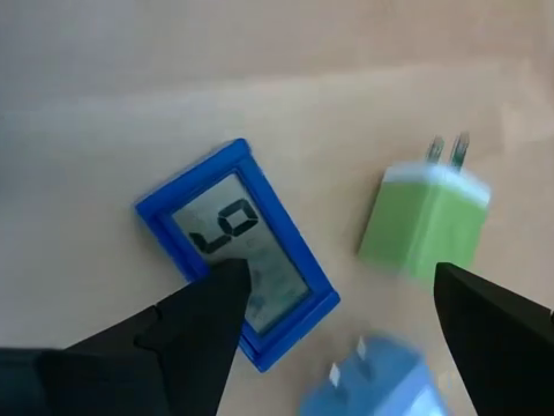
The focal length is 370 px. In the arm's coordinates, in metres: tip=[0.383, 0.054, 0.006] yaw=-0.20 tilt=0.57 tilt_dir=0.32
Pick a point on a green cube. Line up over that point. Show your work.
Green cube: at (427, 225)
Spot straight below the gripper: (319, 270)
Offset right in the image ≈ 0.034 m
Offset up in the image ≈ 0.013 m
Image right, in the arm's axes = (cos(yaw), sin(yaw)) = (cos(-0.20), sin(-0.20)) = (0.980, -0.199)
Image up, in the arm's axes = (-sin(yaw), cos(yaw)) = (0.199, 0.980)
Move = offset right × image right + offset up × image up = 0.034 × (0.980, -0.199) + 0.013 × (0.199, 0.980) = (0.036, 0.006) m
Goal = tip + move = (0.383, 0.054) + (0.036, 0.006) = (0.419, 0.060) m
Distance to move = √(0.036² + 0.006²) = 0.036 m
Already lined up (within 0.02 m)? 0.036 ≥ 0.02, so no
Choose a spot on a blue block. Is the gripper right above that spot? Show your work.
Blue block: at (237, 247)
Spot straight below the gripper: (319, 270)
Offset right in the image ≈ -0.026 m
Offset up in the image ≈ 0.009 m
Image right, in the arm's axes = (cos(yaw), sin(yaw)) = (cos(-0.20), sin(-0.20)) = (0.980, -0.199)
Image up, in the arm's axes = (-sin(yaw), cos(yaw)) = (0.199, 0.980)
Move = offset right × image right + offset up × image up = -0.026 × (0.980, -0.199) + 0.009 × (0.199, 0.980) = (-0.024, 0.014) m
Goal = tip + move = (0.383, 0.054) + (-0.024, 0.014) = (0.359, 0.068) m
Distance to move = √((-0.024)² + 0.014²) = 0.028 m
Lined up (within 0.02 m)? 0.028 ≥ 0.02, so no
